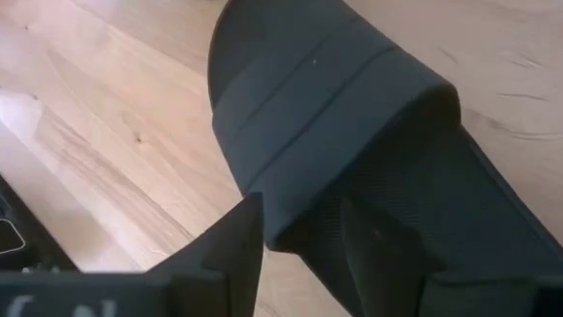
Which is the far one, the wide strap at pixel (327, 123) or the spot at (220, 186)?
spot at (220, 186)
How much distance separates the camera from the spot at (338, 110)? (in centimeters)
10.7
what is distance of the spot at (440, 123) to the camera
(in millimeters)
113
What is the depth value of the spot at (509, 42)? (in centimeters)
13.6
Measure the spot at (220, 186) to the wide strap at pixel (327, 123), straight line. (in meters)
0.109
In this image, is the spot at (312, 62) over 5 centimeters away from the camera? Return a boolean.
True
